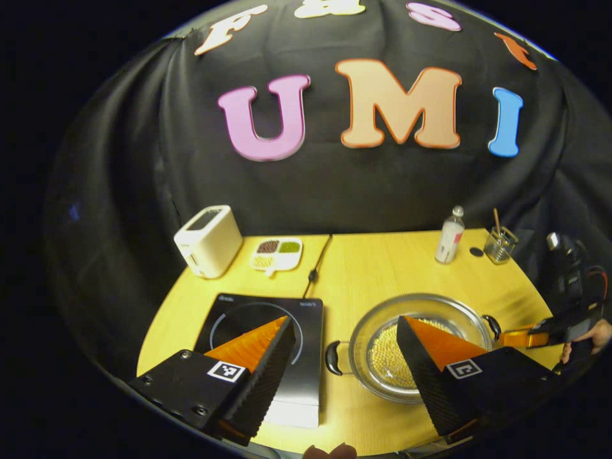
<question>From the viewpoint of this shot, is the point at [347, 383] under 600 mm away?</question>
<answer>Yes</answer>
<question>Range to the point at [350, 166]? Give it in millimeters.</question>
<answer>527 mm</answer>
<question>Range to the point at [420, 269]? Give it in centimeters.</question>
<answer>48.0 cm</answer>
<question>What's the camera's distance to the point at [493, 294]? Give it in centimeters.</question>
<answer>33.0 cm</answer>
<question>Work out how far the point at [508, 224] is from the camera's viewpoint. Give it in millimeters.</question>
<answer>523 mm</answer>
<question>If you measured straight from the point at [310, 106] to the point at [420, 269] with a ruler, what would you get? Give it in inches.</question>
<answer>22.9 in</answer>
